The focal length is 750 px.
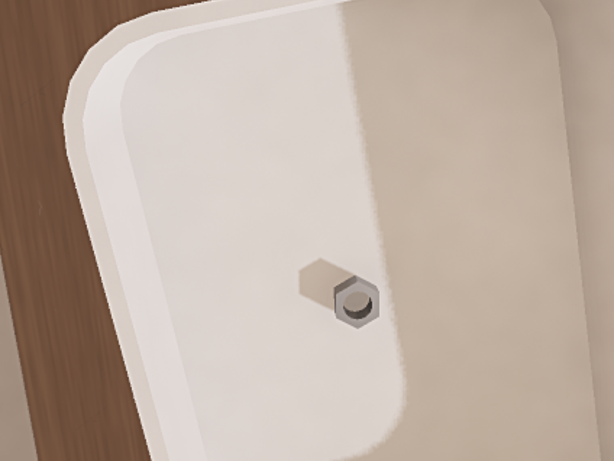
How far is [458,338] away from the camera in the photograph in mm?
348

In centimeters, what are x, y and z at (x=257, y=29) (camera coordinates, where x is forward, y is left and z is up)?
(31.0, 2.1, 8.3)

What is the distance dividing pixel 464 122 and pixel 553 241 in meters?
0.069

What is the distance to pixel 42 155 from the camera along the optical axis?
0.321 m

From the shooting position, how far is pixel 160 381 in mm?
293

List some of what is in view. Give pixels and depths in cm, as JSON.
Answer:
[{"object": "nut", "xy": [359, 315], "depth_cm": 33.7}, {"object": "bin", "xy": [462, 239], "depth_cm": 33.7}]

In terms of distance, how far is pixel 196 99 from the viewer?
316 mm

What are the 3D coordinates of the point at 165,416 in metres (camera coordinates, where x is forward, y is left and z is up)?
(0.291, 0.055, -0.072)

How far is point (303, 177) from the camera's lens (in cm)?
32.6

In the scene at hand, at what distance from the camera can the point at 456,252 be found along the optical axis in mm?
338

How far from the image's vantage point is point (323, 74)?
1.037 ft

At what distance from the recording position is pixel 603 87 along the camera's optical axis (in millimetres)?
282
